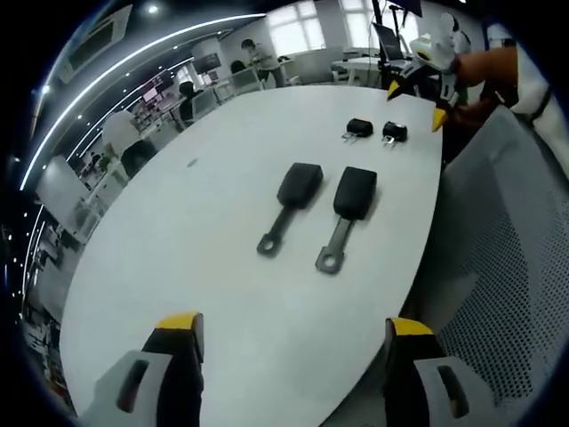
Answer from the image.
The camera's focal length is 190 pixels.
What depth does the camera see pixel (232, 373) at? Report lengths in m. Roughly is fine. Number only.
0.16
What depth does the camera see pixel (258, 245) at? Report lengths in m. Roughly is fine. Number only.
0.26
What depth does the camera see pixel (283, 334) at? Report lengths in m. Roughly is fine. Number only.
0.18
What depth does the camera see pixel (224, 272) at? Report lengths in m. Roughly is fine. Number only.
0.24
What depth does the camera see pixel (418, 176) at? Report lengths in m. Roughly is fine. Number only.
0.27
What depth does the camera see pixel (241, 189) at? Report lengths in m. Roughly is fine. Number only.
0.34
